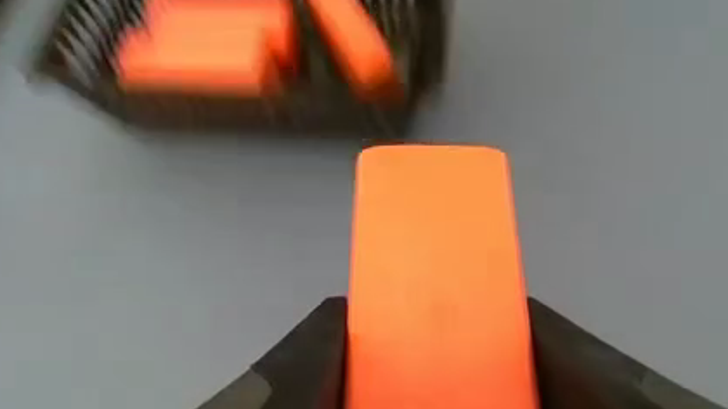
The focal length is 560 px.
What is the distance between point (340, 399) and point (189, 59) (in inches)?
7.46

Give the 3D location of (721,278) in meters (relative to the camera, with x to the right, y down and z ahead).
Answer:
(0.133, 0.027, 0.202)

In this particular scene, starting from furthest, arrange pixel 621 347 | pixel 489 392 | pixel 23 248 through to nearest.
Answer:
pixel 23 248
pixel 621 347
pixel 489 392

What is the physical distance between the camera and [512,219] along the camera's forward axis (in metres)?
0.102

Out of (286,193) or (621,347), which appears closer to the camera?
(621,347)

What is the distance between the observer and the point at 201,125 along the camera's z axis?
247 mm

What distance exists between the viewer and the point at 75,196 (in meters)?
0.250

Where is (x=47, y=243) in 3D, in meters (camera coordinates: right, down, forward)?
(-0.134, 0.017, 0.241)

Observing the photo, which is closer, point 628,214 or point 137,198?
point 628,214

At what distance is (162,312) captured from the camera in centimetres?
22.1

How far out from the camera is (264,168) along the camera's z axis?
0.246 metres

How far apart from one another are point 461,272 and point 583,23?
0.700 ft

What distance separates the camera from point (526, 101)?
0.812ft

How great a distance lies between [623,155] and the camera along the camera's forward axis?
9.07 inches

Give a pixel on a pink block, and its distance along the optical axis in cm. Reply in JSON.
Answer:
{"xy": [439, 298], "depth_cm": 9.1}

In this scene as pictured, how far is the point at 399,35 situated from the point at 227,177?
0.105m

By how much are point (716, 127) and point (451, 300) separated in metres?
0.200

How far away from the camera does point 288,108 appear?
22.0 cm
